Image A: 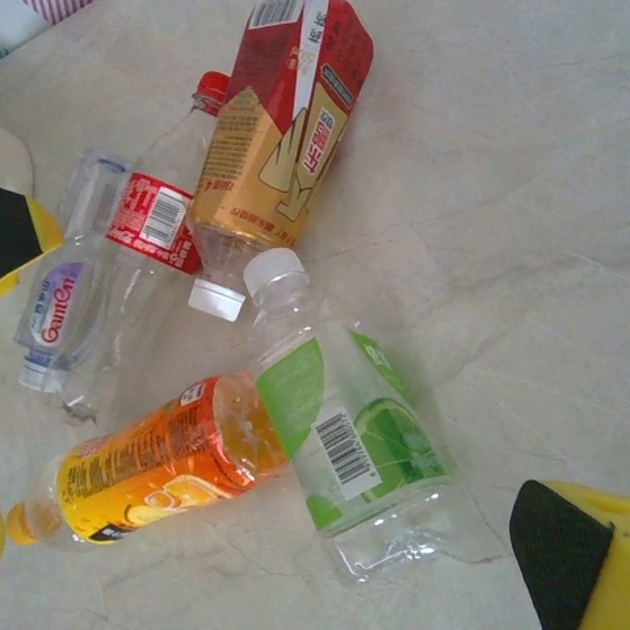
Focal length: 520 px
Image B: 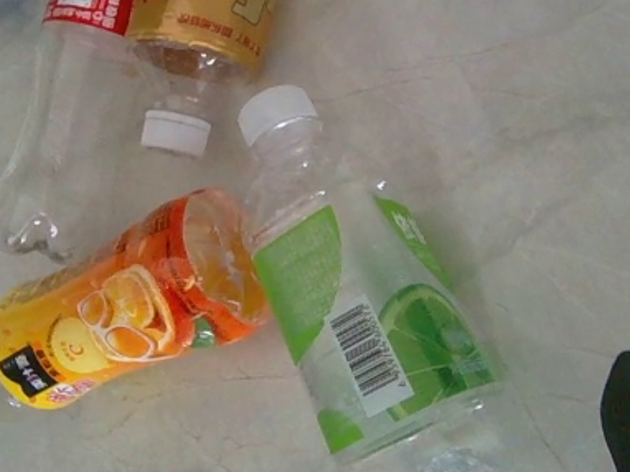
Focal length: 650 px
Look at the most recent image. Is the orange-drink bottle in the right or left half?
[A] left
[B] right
A

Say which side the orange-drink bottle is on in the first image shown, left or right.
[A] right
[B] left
B

